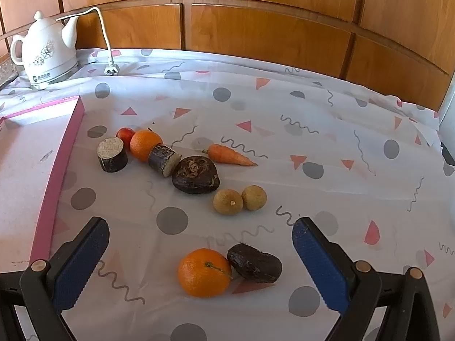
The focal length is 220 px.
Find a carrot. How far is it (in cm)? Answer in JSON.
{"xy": [224, 155], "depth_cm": 26.5}
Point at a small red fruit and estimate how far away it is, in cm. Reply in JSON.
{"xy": [125, 133], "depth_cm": 26.9}
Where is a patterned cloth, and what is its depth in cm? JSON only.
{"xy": [347, 156], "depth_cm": 28.3}
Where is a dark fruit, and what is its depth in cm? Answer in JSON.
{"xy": [256, 266], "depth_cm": 14.5}
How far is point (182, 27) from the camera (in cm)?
46.0
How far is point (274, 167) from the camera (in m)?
0.27
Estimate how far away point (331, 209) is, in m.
0.22
